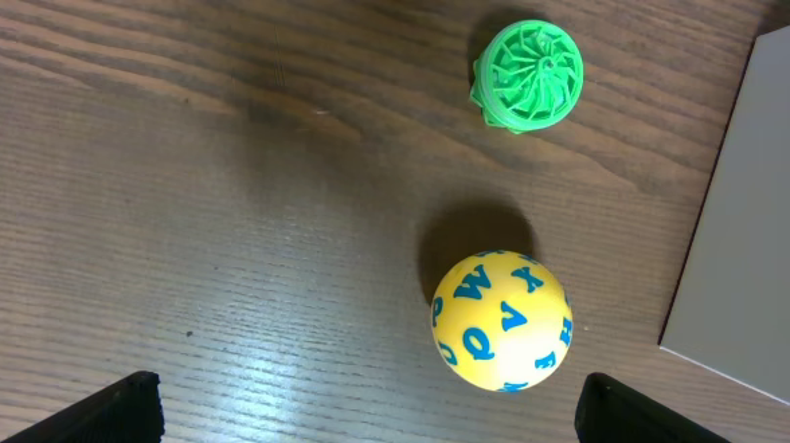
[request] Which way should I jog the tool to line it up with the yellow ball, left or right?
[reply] right
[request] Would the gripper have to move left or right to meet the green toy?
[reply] right
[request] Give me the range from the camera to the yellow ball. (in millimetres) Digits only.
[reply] 182
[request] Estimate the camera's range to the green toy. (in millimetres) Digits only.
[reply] 205
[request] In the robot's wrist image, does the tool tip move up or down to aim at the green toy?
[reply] up
